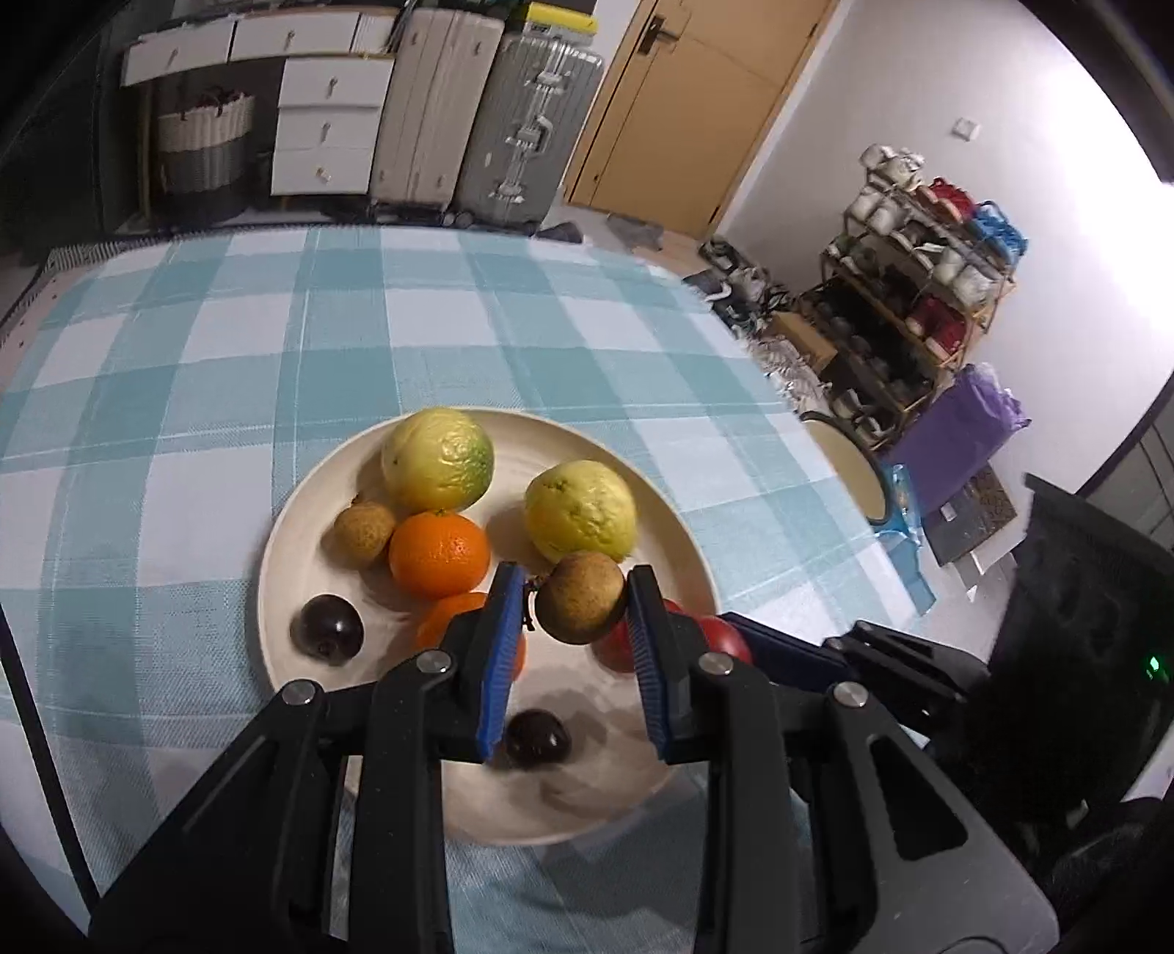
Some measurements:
The true width of the brown fruit seen at (581, 597) is 22 mm.
Measured point to point, the plate seen at (293, 529) and the brown fruit seen at (581, 597) are 126 mm apart.
From where the picture was taken, the plate seen at (293, 529) is about 158 mm away.
The brown fruit seen at (581, 597) lies at roughly 114 mm from the camera.
